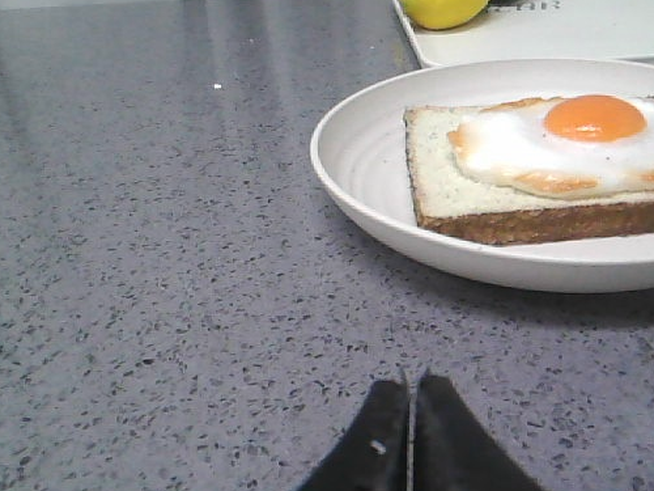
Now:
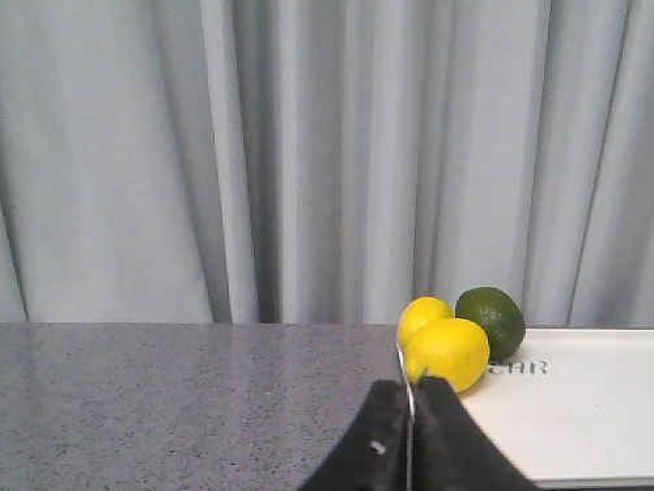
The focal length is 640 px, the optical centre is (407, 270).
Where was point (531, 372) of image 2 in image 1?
[543, 9]
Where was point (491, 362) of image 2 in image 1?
[495, 2]
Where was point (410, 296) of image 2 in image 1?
out of view
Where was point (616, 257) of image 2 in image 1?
out of view
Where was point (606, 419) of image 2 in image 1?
[626, 33]
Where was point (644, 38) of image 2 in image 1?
out of view
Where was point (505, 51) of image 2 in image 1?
out of view
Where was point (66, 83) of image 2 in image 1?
out of view
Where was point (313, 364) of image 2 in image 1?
[298, 20]
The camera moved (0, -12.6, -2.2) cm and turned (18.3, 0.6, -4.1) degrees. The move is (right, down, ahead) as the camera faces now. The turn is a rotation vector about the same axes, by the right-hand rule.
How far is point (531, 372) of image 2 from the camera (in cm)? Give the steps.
In image 1: (543, 9)
Lens distortion: small
Corrected for the turn = (543, 9) rotated by (-18.3, -0.6, 4.1) degrees = (537, 236)
Disparity in y = 236 - 372 = -136 px
Pixels from centre = 236 - 270 = -34 px
Depth = (focal length * move down - pixels from centre * move ahead) / disparity = (640 * (-12.6) - (-34) * (-2.2)) / (-136) = (-8064 - 74.8) / (-136) = -8138.8 / (-136) = 59.8 cm
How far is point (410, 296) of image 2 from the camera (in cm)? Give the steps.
In image 1: out of view, so can't triangulate
Estimated depth ≈ 73.2 cm
